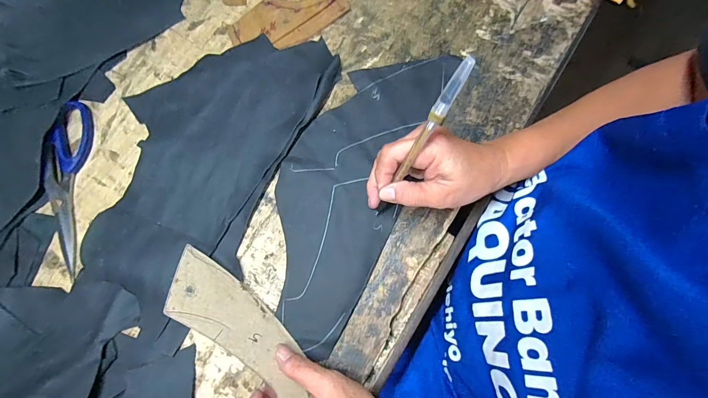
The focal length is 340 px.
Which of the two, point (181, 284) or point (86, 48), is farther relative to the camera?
point (86, 48)

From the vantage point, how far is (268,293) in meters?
0.320

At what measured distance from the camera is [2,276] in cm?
32.9

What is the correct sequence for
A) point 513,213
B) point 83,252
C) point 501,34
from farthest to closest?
point 501,34 > point 83,252 > point 513,213

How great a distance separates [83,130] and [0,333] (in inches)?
8.14

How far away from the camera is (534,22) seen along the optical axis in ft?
1.223

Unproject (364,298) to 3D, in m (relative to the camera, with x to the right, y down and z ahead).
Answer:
(0.009, 0.091, 0.313)

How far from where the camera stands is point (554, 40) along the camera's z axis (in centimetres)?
36.6

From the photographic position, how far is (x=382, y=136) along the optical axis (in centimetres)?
34.9

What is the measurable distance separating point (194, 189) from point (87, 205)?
11.6 centimetres

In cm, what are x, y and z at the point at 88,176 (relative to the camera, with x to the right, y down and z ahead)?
(-27.8, -2.4, 35.8)

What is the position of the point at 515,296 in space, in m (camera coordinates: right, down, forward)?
(0.124, 0.075, 0.262)

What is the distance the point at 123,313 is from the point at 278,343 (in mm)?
151

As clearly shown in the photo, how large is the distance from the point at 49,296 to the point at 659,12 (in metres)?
2.046

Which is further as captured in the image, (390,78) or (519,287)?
(390,78)

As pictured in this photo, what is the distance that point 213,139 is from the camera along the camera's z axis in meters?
0.347

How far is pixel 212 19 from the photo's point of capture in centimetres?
39.5

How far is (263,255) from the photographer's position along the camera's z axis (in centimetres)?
32.9

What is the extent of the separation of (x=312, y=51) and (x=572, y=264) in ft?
1.035

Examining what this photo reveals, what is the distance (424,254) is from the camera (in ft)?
1.049

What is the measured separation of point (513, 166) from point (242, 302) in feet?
0.859

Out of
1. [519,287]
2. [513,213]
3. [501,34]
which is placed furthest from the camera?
[501,34]

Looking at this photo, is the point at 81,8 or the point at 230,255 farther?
the point at 81,8
